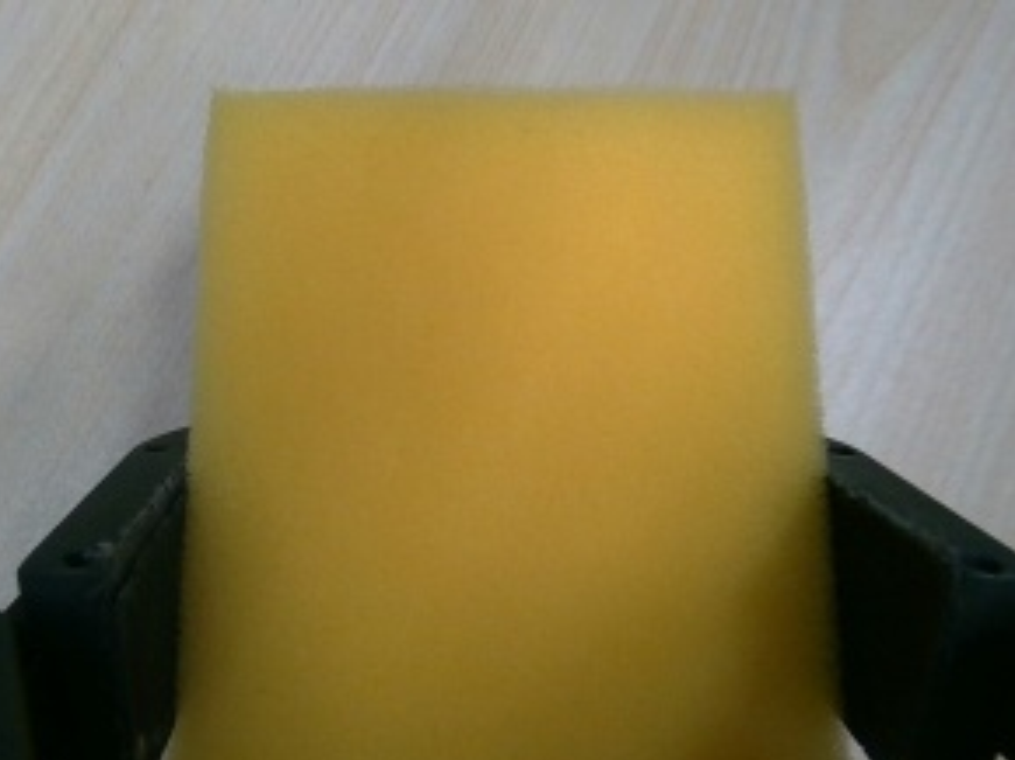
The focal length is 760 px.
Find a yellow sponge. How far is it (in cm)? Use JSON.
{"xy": [509, 653], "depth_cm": 7.4}
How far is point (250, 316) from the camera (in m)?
0.080
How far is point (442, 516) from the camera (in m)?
0.076
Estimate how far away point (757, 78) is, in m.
0.132
